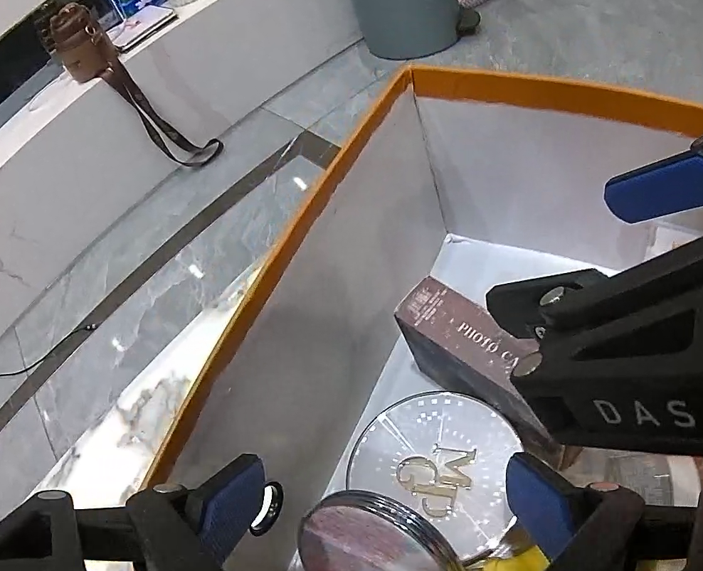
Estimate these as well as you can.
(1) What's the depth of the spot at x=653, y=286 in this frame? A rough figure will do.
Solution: 4 inches.
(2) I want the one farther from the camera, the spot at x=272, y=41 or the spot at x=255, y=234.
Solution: The spot at x=272, y=41.
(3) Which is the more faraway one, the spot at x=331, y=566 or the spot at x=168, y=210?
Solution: The spot at x=168, y=210.
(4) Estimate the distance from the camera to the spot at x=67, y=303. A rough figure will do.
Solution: 41 inches.
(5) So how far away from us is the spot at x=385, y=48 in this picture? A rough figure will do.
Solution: 47 inches.
